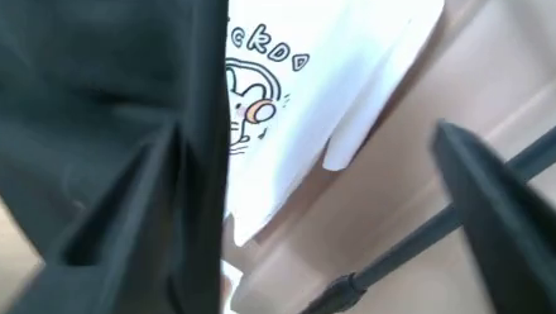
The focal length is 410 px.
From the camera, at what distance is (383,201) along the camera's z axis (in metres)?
0.75

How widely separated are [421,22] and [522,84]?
0.516 ft

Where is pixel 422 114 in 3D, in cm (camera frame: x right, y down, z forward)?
(22.2, -6.5, 61.6)

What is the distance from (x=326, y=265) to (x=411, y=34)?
1.787 ft

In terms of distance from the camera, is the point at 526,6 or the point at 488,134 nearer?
the point at 526,6

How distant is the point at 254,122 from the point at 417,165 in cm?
28.6

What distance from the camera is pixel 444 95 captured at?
58.5 centimetres

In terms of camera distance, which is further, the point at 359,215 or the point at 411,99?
the point at 359,215

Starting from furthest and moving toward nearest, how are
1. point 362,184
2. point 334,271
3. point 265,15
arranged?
1. point 334,271
2. point 362,184
3. point 265,15

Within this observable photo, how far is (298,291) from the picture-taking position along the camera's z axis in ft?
3.34

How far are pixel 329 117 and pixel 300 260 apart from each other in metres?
0.39

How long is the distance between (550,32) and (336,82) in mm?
293

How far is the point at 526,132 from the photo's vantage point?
51.1 cm

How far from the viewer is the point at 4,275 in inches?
40.05

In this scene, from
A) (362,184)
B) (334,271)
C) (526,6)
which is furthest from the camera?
(334,271)

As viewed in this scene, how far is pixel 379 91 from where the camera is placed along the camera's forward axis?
25.09 inches

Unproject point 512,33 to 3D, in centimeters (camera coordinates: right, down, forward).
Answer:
(29.4, -15.4, 50.0)

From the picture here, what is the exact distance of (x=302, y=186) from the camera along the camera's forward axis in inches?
32.81

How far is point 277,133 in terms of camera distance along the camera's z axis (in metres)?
0.75

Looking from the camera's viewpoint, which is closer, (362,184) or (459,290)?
(459,290)

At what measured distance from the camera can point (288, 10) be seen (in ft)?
1.88

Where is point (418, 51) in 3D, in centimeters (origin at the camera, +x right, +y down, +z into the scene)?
(20.9, -15.6, 59.4)

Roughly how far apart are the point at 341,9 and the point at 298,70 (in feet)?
0.38
